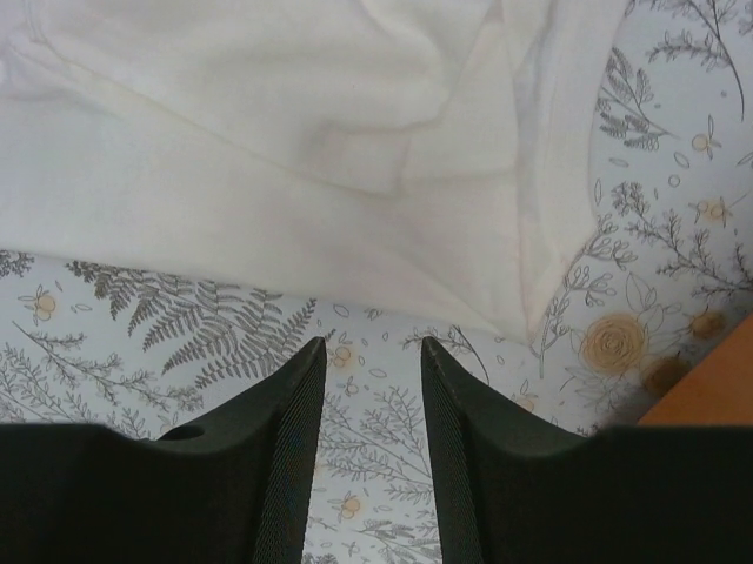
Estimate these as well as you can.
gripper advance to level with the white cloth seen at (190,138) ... 5.4 in.
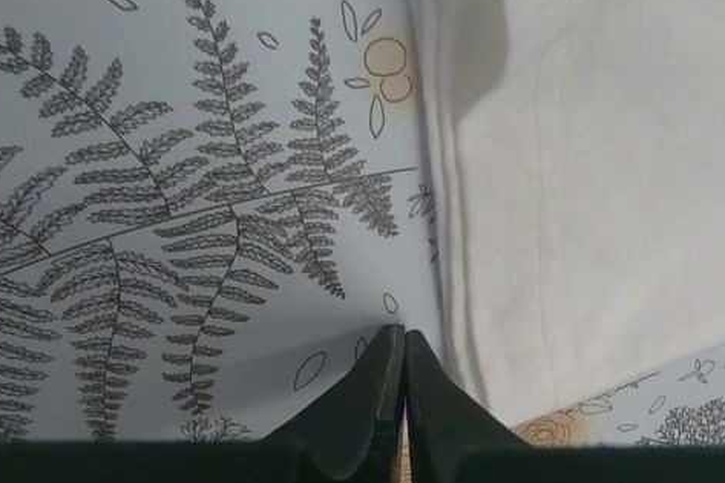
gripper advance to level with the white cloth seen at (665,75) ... 1.7 in.
